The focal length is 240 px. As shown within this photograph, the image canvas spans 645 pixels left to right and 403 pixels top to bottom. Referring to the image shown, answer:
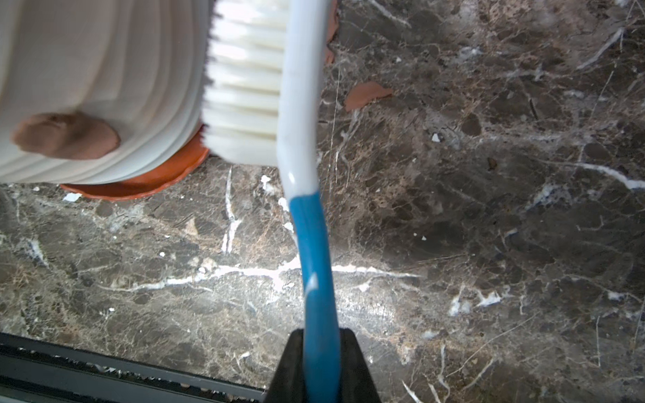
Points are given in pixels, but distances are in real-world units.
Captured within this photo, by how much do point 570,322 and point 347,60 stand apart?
0.276 metres

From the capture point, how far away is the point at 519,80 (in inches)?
7.65

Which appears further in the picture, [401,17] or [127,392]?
[127,392]

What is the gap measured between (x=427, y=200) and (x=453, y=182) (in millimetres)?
25

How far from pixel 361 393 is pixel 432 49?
0.228m

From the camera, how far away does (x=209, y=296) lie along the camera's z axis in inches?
8.34

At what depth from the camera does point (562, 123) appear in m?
0.193

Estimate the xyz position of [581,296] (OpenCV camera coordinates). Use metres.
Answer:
(0.214, 0.073, 0.196)

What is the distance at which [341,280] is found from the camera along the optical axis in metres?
0.205

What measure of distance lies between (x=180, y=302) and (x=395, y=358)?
0.198 m

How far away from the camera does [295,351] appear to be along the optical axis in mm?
71

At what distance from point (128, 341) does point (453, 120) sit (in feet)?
1.139

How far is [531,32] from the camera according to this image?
0.193 metres

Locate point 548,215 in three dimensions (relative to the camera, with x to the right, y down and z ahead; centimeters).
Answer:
(18.5, 1.1, 19.6)

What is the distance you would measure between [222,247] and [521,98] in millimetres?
278

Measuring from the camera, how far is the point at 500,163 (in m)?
0.197

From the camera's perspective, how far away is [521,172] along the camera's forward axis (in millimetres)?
196

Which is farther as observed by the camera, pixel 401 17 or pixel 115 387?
pixel 115 387

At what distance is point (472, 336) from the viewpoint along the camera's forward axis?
20.1cm

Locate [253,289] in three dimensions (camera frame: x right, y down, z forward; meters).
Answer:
(-0.062, 0.074, 0.210)
